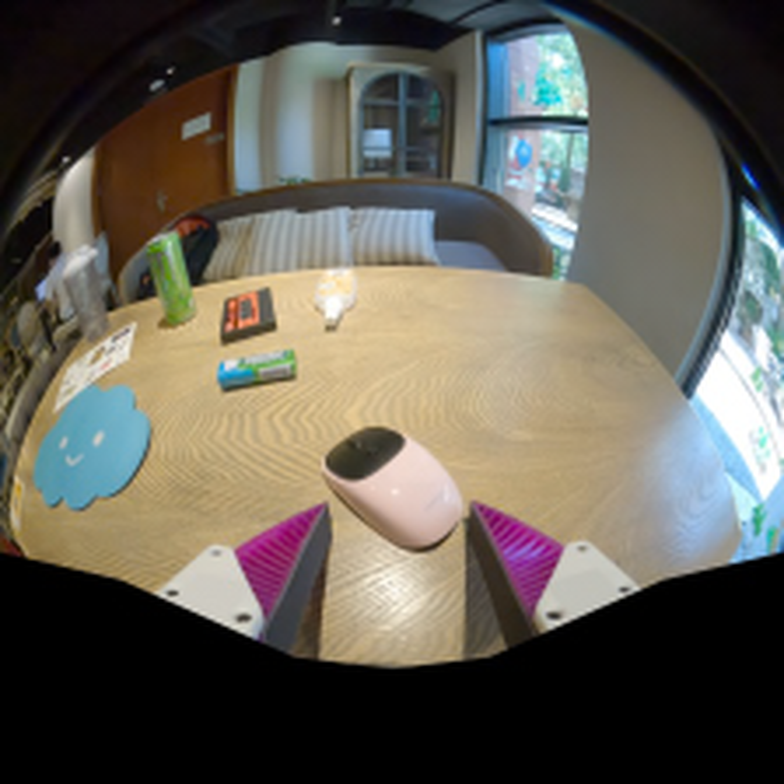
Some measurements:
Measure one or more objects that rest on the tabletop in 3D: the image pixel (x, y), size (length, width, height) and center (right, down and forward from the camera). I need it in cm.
1. pink computer mouse: [383, 474], [9.8, 5.9, 3.2], [0.1, 6.5, 20.4] cm

